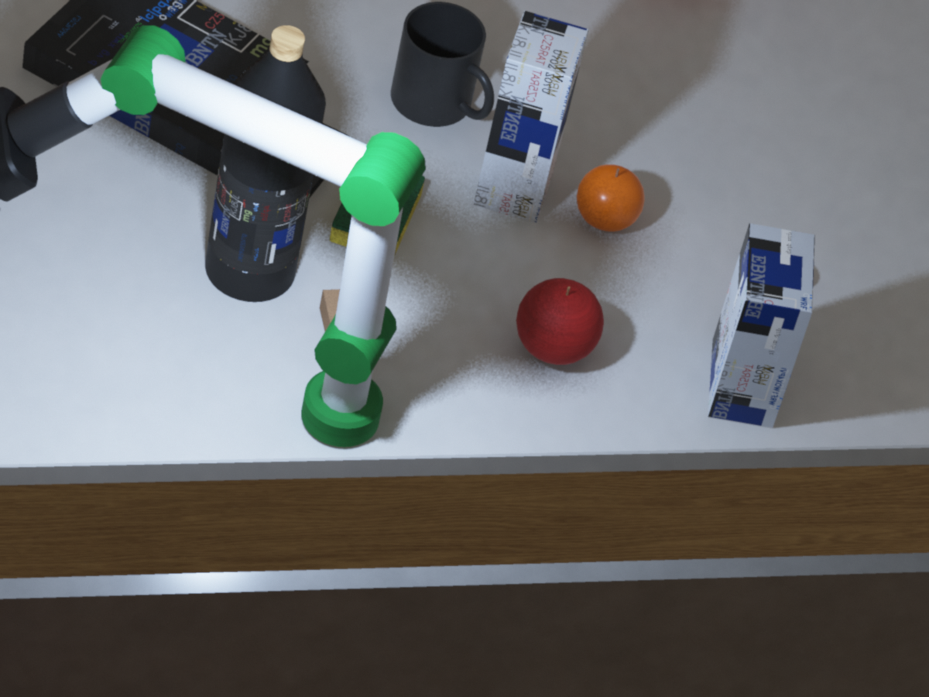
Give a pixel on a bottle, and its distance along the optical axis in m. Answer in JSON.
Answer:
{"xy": [263, 185], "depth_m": 3.314}

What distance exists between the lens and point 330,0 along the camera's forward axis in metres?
3.726

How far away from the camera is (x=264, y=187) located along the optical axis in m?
3.316

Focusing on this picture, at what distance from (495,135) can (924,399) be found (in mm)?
490

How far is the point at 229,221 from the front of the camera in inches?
132.50

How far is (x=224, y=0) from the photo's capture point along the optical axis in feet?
12.143

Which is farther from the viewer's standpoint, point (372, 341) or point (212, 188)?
point (212, 188)

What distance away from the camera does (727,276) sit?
3554 mm

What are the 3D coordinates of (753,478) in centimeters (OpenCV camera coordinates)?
(36.3, 16.3, 451.5)

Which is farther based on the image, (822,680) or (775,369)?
(775,369)

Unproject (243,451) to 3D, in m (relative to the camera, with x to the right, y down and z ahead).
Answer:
(-0.204, 0.095, 3.312)

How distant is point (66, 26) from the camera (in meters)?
3.589

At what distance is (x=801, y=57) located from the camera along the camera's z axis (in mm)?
3780

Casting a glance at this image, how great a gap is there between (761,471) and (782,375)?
1159 millimetres

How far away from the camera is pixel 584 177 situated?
355.1 cm

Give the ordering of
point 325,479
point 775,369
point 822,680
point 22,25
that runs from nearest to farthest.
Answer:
point 822,680 → point 775,369 → point 22,25 → point 325,479

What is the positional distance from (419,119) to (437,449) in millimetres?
424

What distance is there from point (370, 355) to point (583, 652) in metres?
0.372
